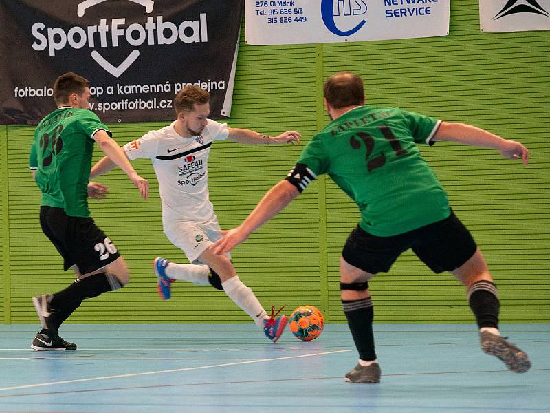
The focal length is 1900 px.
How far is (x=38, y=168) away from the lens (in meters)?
16.2

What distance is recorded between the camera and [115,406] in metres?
9.09

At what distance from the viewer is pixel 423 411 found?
8.37m

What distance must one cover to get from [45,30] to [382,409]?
14184mm

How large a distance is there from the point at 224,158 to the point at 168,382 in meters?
10.3

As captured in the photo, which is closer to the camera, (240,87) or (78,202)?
(78,202)

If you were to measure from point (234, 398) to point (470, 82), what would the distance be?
10.9 meters

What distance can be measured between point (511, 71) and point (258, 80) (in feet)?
9.85

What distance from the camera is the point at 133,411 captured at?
8727 mm

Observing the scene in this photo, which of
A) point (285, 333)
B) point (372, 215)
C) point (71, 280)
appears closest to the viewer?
point (372, 215)

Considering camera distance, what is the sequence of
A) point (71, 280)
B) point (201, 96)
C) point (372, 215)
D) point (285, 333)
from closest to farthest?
1. point (372, 215)
2. point (201, 96)
3. point (285, 333)
4. point (71, 280)

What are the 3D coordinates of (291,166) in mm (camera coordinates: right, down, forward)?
(185, -435, 20922)

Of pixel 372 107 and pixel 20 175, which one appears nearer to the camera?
pixel 372 107

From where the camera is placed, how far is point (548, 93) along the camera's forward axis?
19.6 meters

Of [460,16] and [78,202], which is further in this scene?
[460,16]

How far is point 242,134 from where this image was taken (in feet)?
55.8

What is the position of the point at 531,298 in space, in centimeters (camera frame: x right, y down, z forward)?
(266, 95, 1973)

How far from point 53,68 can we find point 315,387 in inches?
482

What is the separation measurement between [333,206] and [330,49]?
1712 millimetres

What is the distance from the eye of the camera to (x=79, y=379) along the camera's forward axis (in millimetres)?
11492

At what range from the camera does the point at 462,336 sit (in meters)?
16.9

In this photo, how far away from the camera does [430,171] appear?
1023 cm

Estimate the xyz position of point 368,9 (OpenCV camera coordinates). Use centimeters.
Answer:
(100, -211, 2034)
